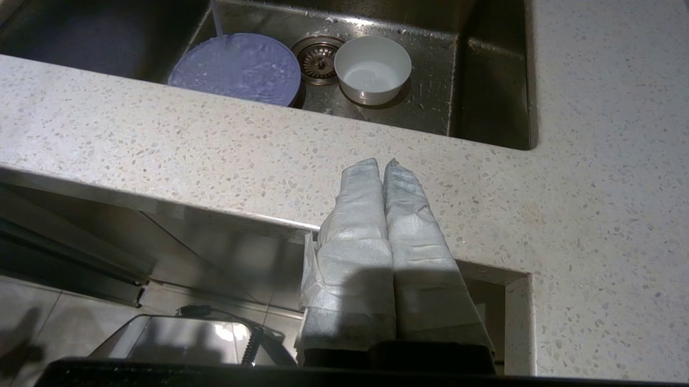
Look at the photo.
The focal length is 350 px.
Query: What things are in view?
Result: Sink, purple plate, white bowl, drain, speckled counter, wrapped gripper fingers
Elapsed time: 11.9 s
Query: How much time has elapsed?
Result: The elapsed time is 11.9 s.
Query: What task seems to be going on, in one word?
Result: Dishwashing
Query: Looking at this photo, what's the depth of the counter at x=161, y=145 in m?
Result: 0.270 m
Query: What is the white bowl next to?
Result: The white bowl is next to the drain in the sink.
